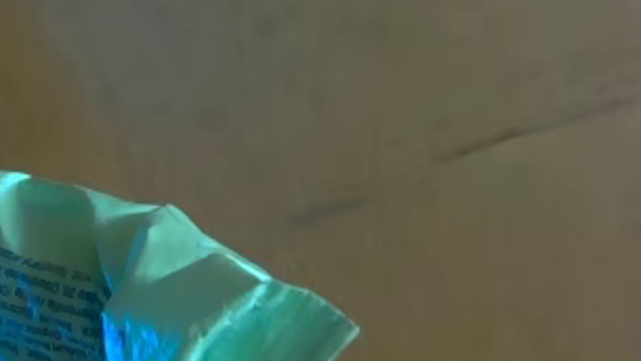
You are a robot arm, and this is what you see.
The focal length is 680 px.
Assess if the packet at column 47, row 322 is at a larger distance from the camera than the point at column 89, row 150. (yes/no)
no
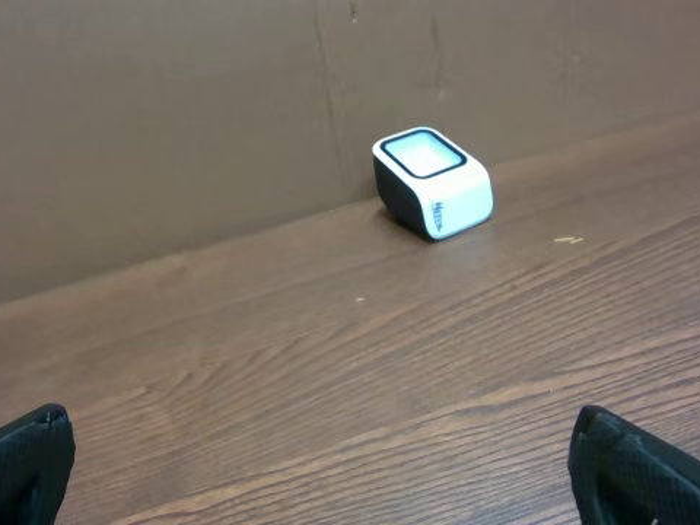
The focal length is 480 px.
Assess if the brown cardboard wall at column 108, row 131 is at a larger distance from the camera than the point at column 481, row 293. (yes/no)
yes
